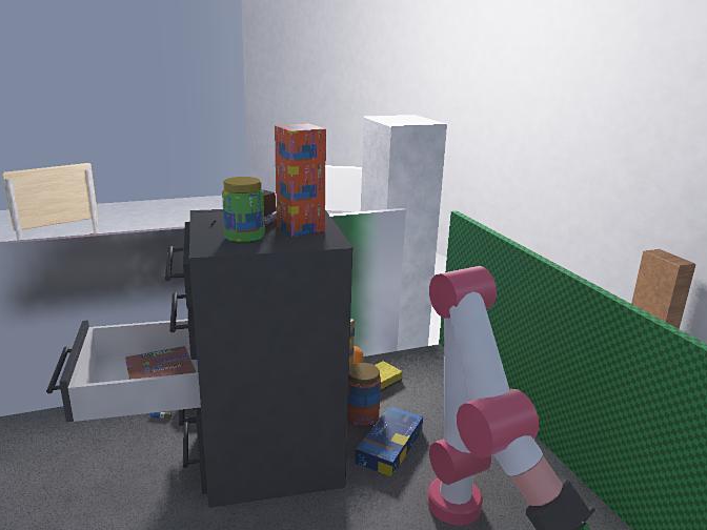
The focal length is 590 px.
- The spot at pixel (293, 491) vs the spot at pixel (93, 255), which is nearer the lens?
- the spot at pixel (293, 491)
- Checking: how far is the spot at pixel (93, 255) from the box seen at (388, 441) in feet? A rough figure will do.
- about 3 ft
- What's the camera depth reading for the jar seen at (363, 394) in feet? A rough figure will do.
- about 5 ft
- Estimate the true distance between the jar seen at (363, 394) and the spot at pixel (459, 225). (in feet) A rough figure will do.
- about 2 ft
